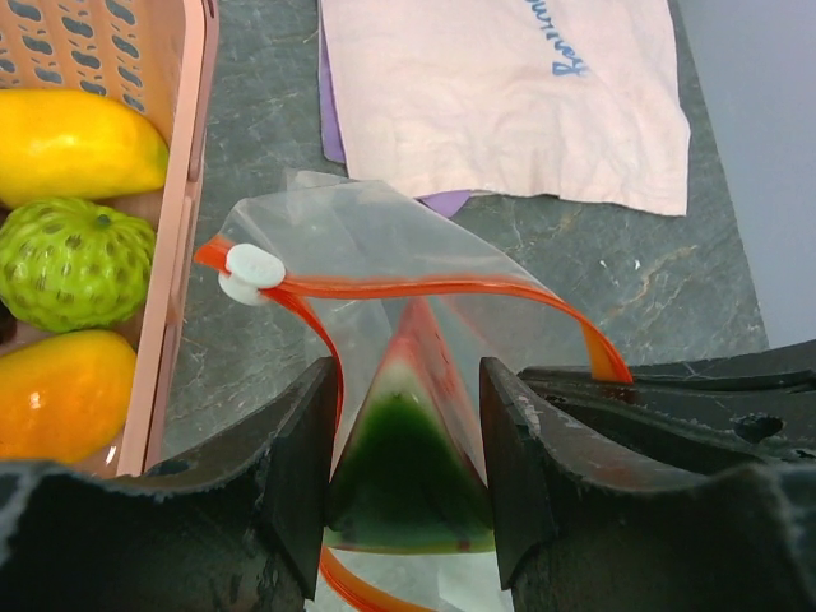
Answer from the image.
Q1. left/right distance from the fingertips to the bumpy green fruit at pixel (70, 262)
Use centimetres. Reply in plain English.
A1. The sideways correction needed to align the end effector with the bumpy green fruit at pixel (70, 262) is 16.6 centimetres to the left.

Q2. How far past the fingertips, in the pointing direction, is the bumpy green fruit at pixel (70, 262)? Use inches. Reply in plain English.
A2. The forward offset of the bumpy green fruit at pixel (70, 262) from the gripper's fingertips along the gripper's pointing direction is 3.6 inches.

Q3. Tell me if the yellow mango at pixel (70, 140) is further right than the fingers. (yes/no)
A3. No.

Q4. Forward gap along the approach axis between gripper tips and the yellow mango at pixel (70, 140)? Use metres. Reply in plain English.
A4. The forward distance from the fingertips along the gripper's axis to the yellow mango at pixel (70, 140) is 0.158 metres.

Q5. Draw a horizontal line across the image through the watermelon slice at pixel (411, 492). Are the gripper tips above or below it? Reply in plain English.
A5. The gripper tips appear above the watermelon slice at pixel (411, 492) in the image.

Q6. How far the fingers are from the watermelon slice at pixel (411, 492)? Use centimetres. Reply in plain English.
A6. The distance from the fingertips to the watermelon slice at pixel (411, 492) is 3.5 centimetres.

